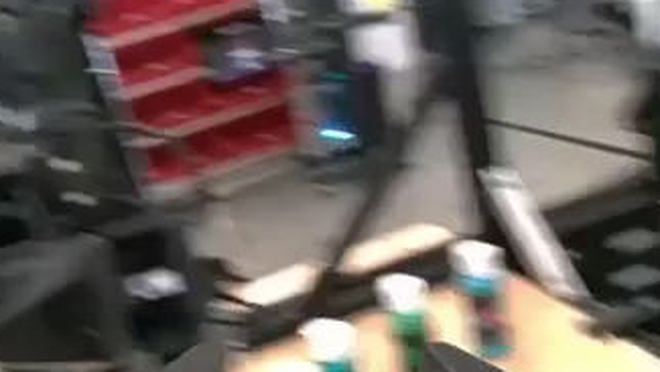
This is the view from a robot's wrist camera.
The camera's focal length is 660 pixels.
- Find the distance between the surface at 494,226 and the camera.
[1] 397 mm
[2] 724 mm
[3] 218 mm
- 2
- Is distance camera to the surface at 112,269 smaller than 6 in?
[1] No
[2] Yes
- 1
